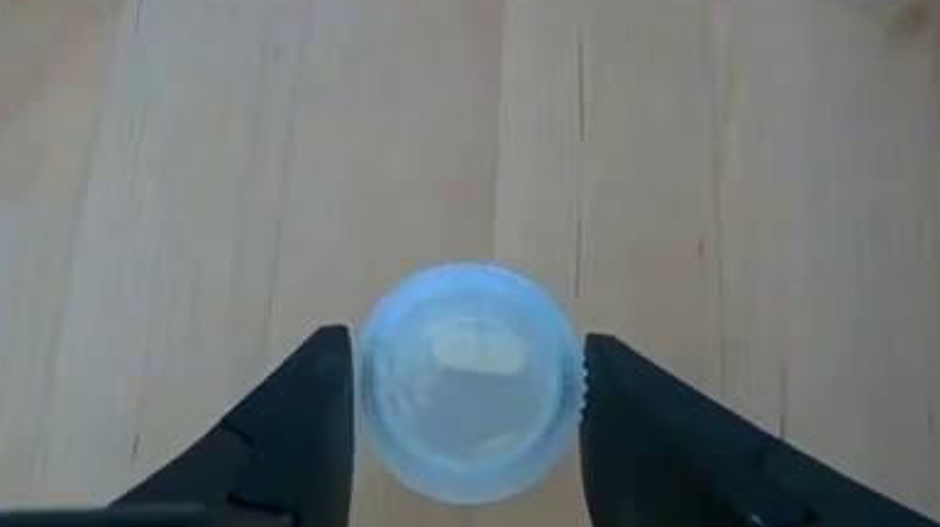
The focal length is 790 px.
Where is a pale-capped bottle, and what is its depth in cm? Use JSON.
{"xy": [470, 384], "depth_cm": 10.1}
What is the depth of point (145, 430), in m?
0.166
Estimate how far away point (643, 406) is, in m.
0.081
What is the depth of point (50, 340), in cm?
17.3
